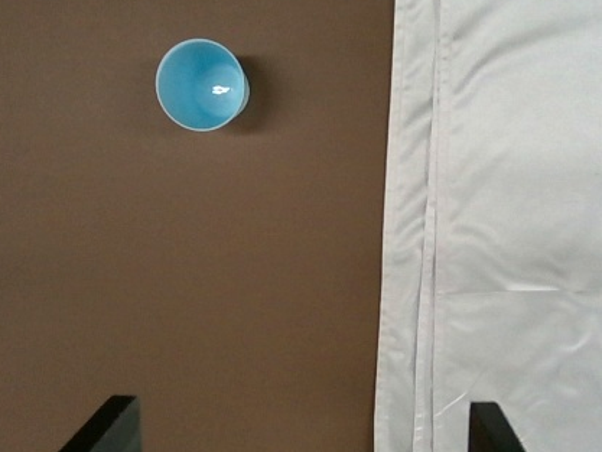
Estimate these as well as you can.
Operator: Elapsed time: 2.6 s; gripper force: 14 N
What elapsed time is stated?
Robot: The stated elapsed time is 2.6 s.
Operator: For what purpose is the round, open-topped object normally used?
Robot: Holding drinks.
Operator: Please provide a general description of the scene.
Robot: A light blue cup rests on a plain brown surface, towards the upper left of the view. A pale, slightly creased fabric covers the right side. Two dark gripper tips are visible along the lower edge.
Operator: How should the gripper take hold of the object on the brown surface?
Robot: It should grasp the cup gently by its sides or rim, without squeezing too hard.
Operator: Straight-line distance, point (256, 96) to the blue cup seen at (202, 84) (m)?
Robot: It comes to 0.054m.
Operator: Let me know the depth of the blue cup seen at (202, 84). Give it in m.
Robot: The camera is 0.558m from the blue cup seen at (202, 84).
